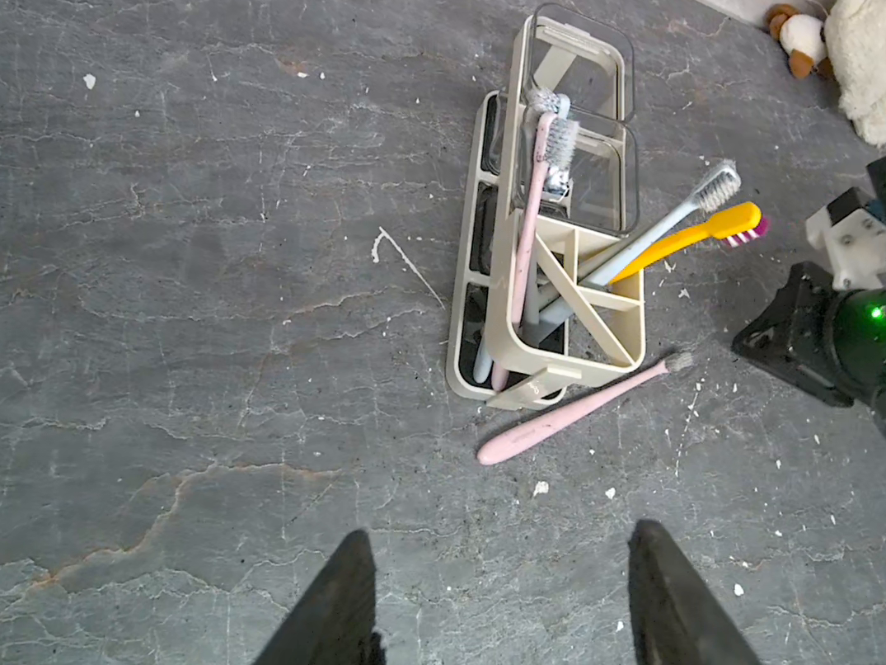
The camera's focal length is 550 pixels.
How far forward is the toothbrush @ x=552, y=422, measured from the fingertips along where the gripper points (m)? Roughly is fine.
Roughly 0.23 m
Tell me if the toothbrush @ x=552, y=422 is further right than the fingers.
Yep
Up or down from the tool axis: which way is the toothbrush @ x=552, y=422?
Down
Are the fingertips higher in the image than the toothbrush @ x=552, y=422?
Nope
